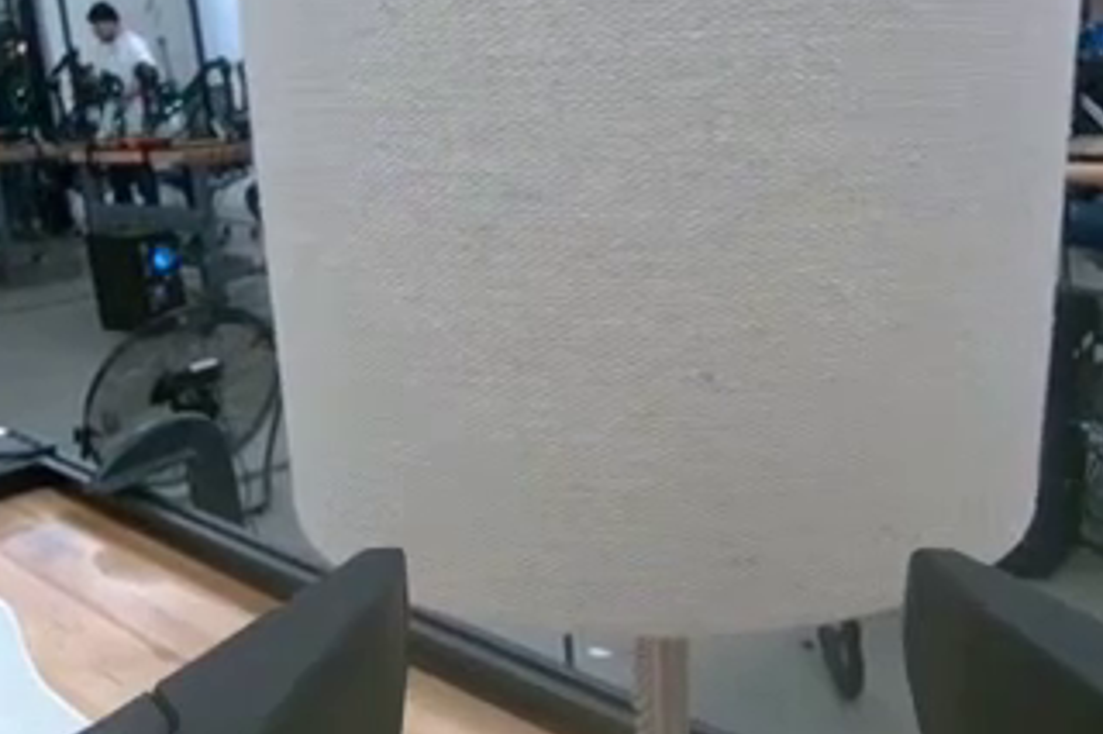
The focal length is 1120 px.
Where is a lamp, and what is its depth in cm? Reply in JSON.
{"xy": [663, 8], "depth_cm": 17.1}
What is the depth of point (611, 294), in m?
0.183
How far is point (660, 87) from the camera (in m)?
0.174
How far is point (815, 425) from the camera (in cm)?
18.7
